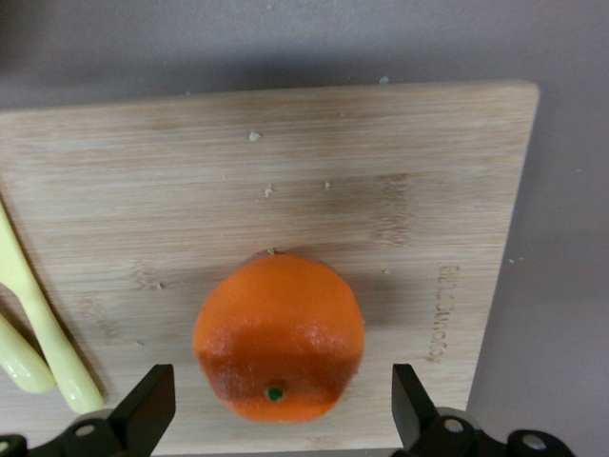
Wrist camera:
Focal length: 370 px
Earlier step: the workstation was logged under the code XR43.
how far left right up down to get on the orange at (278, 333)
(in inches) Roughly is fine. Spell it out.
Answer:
zero inches to the left, one inch up
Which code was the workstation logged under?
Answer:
XR43
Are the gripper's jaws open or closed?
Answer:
Open
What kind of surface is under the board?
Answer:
The board rests on a plain grey surface.
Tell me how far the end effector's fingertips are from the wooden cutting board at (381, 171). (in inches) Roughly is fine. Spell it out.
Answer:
four inches
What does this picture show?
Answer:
A gripper's two black jaws are near an orange fruit on a wooden cutting board, with pale yellow-green handles at the left edge.
